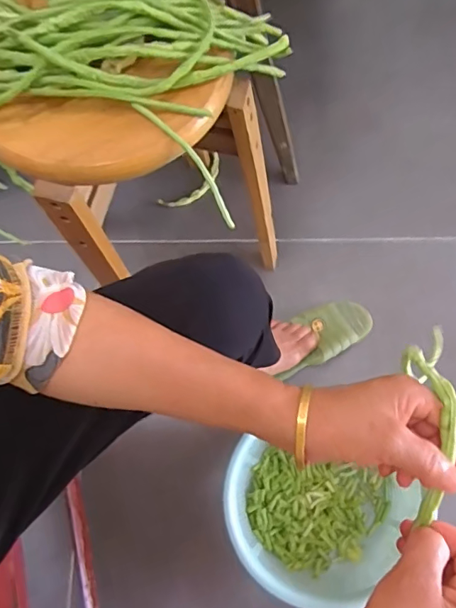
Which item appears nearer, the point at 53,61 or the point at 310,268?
the point at 53,61

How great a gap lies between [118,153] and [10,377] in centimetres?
25.1

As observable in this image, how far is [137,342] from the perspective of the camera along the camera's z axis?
0.320 metres

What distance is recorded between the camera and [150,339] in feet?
1.055

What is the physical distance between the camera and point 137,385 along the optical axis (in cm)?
31.3

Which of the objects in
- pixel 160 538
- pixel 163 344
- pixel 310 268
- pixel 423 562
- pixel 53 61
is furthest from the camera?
pixel 310 268

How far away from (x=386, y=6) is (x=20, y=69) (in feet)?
3.071

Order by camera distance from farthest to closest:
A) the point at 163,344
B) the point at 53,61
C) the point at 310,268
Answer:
the point at 310,268 → the point at 53,61 → the point at 163,344

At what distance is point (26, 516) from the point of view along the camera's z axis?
0.406m

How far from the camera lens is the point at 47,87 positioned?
49.4cm

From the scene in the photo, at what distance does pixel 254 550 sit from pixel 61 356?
0.510m

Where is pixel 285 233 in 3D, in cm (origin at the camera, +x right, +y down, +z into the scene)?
(12.6, -13.3, 95.7)

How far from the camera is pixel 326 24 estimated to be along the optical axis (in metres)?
1.112

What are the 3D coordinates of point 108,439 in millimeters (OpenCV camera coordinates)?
(-106, 130, 436)

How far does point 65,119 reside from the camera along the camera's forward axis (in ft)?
1.656

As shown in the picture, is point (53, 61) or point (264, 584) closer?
point (53, 61)

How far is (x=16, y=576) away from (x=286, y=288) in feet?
2.022

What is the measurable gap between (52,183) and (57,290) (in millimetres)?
217

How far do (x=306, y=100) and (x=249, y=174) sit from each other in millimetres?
580

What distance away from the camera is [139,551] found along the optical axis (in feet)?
2.499

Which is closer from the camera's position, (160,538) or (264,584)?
(264,584)

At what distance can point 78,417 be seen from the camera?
0.386 meters

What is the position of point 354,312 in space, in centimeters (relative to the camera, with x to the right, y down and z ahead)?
(24.0, 2.4, 83.4)
